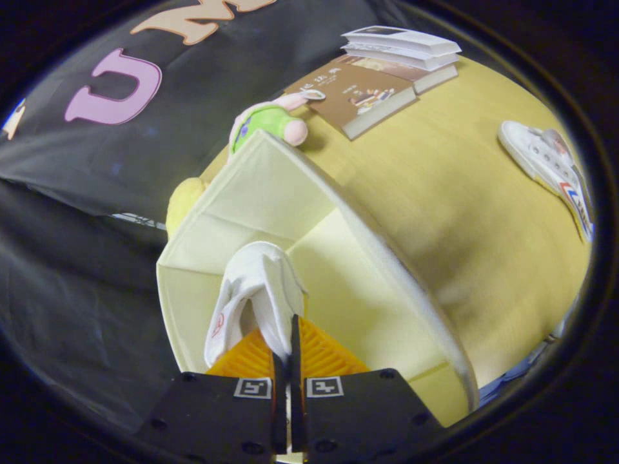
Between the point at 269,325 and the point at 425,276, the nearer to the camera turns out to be the point at 269,325.
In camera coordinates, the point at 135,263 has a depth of 571 mm.
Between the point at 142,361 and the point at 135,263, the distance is 412 mm.
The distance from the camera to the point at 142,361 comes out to 368 mm.
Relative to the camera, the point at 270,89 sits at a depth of 496 mm.
